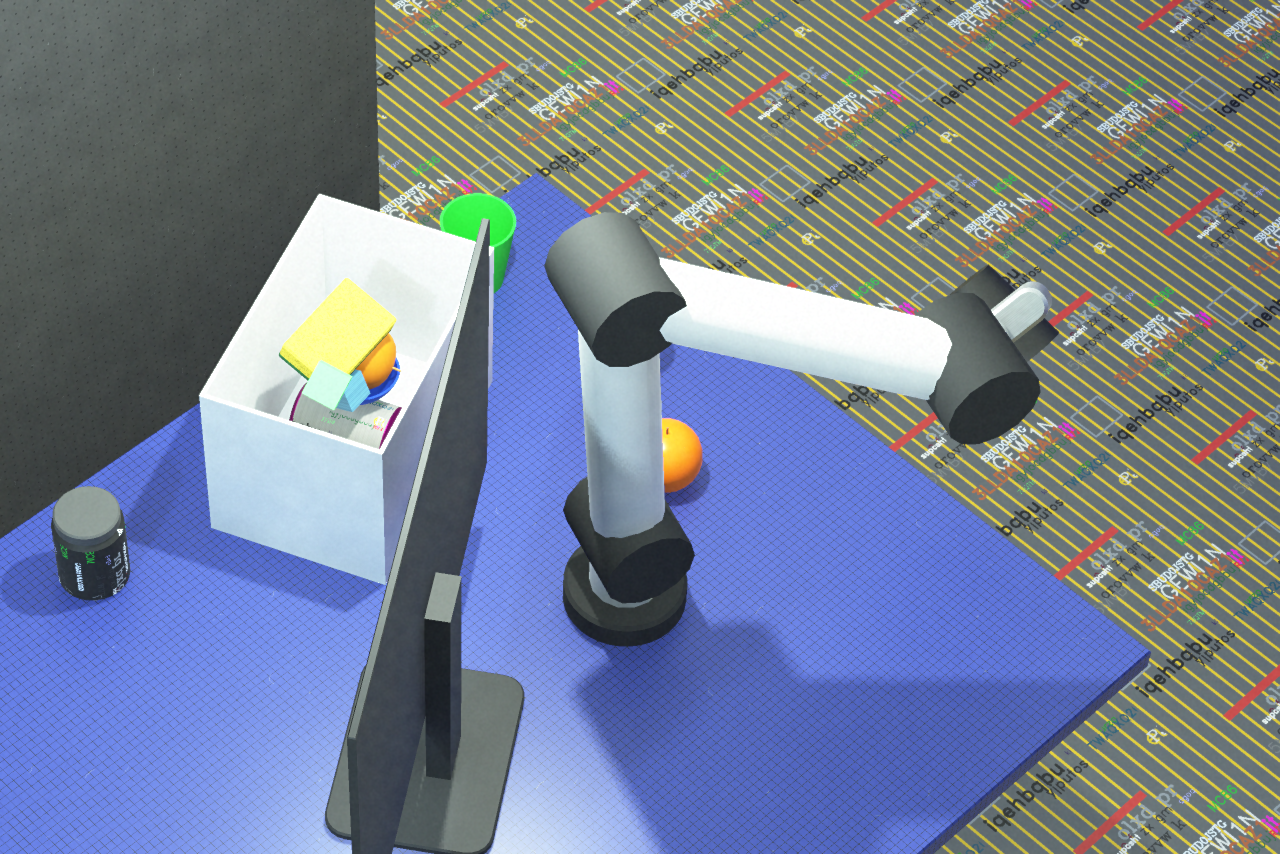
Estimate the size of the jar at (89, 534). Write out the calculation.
Real span ≈ 12.2 cm
Edge pixels: (83, 486), (97, 599)
Span in the image = √((97 − 83)² + (599 − 486)²) = 114 px
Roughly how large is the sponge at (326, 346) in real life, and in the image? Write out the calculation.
Real span ≈ 11.4 cm
Edge pixels: (301, 375), (372, 298)
Span in the image = √((372 − 301)² + (375 − 298)²) = 105 px
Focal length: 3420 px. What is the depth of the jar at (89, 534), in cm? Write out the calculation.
Distance = focal length × real span / span in the image = 3420 × 12.2 / 114 = 366.0 cm
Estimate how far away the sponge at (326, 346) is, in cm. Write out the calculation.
Distance = focal length × real span / span in the image = 3420 × 11.4 / 105 = 371.3 cm
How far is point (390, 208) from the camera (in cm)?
516.3
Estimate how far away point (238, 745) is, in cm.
344.7
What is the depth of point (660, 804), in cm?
342.4
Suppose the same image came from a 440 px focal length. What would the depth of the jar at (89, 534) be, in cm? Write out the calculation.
Distance = focal length × real span / span in the image = 440 × 12.2 / 114 = 47.1 cm
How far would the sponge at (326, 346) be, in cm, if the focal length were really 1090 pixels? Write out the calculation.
Distance = focal length × real span / span in the image = 1090 × 11.4 / 105 = 118.3 cm
